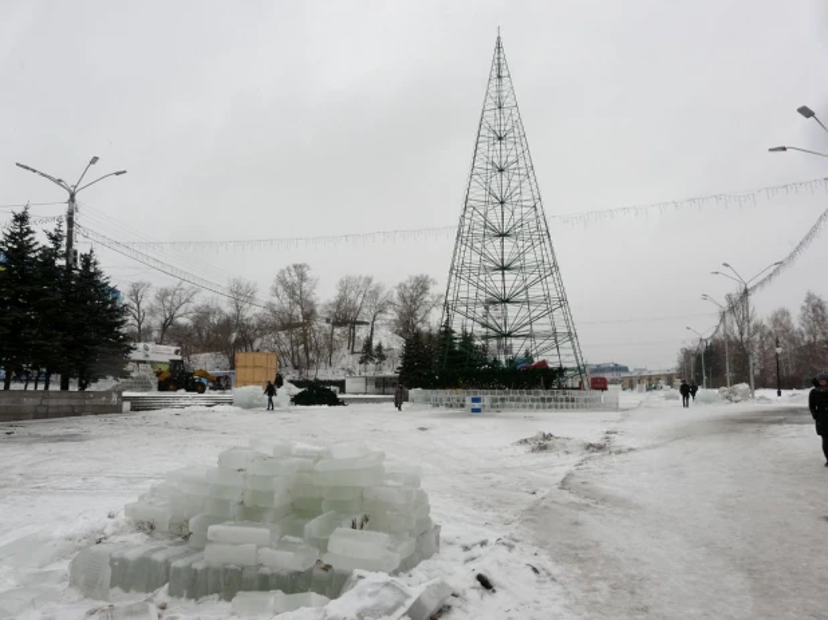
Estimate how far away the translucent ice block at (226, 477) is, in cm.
511.3
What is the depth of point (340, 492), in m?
5.09
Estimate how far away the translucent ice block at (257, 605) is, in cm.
418.8
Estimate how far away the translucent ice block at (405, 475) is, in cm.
566.4
